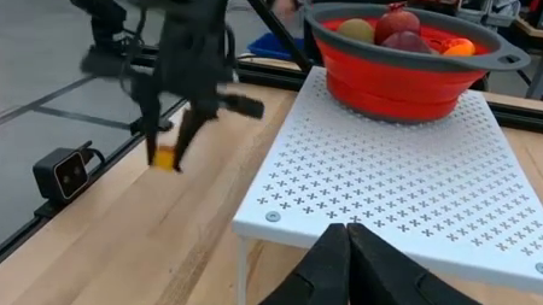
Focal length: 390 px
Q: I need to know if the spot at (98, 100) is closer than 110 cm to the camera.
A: No.
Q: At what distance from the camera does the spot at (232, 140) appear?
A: About 61.2 cm.
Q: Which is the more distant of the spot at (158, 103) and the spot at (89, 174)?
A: The spot at (89, 174).
